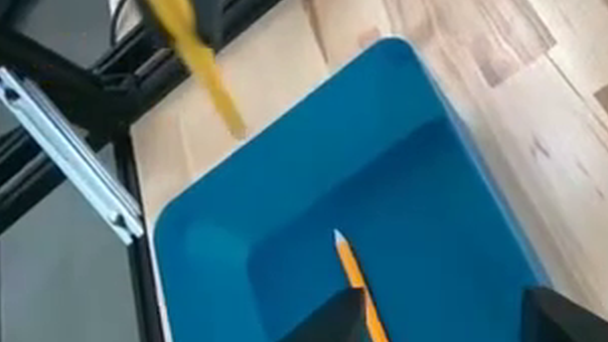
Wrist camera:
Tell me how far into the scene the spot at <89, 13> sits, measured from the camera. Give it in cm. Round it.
260 cm
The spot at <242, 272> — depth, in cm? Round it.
42 cm
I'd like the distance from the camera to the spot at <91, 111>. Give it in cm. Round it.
55 cm
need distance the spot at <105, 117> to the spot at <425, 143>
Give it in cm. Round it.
29 cm
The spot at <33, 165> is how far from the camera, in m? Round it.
0.62 m
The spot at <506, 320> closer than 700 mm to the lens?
yes
